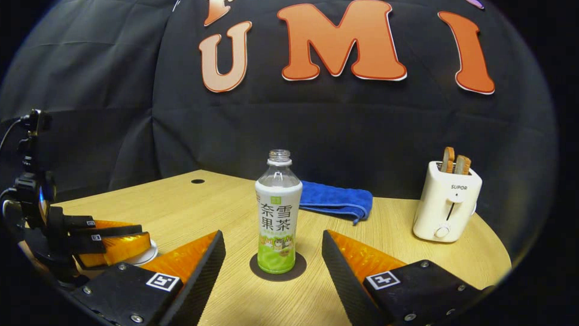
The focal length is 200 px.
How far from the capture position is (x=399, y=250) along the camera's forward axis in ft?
0.956

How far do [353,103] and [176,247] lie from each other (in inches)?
21.81

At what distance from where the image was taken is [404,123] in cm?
41.2

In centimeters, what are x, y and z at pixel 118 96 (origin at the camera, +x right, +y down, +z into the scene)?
(-81.5, -35.3, 58.6)

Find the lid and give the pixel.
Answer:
[145,255]

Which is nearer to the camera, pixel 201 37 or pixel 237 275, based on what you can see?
pixel 237 275

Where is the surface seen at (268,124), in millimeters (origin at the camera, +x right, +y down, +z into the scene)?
(-63, -136, 581)

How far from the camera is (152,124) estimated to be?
0.834 m

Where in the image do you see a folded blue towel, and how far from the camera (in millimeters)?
[334,201], 466 millimeters

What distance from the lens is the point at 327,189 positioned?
20.76 inches

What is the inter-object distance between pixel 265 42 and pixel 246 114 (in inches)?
11.25

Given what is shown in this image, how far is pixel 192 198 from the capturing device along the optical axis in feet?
1.706

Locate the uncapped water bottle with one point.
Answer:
[279, 212]

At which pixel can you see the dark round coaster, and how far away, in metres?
[299,271], 0.260 metres

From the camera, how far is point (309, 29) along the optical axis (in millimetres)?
432

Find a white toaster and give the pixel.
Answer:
(446,210)

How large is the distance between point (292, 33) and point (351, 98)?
295mm

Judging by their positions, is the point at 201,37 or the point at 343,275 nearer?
the point at 343,275

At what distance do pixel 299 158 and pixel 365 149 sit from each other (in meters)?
0.197

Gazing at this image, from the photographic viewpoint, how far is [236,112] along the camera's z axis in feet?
2.055

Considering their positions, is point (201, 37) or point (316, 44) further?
point (201, 37)

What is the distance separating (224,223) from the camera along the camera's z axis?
15.98 inches
